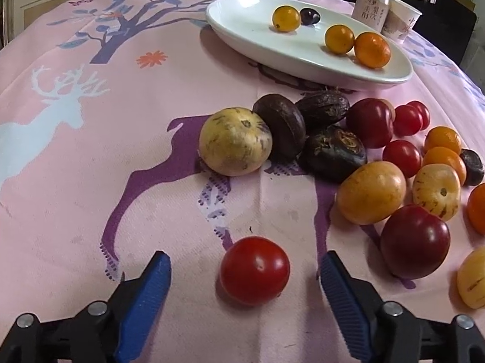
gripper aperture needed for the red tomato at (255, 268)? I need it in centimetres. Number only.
2.9
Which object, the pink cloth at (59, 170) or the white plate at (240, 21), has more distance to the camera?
white plate
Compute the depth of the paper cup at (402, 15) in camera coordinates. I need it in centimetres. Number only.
36.0
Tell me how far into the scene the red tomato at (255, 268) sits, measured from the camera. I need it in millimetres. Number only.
105
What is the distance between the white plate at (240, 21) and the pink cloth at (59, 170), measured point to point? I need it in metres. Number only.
0.283
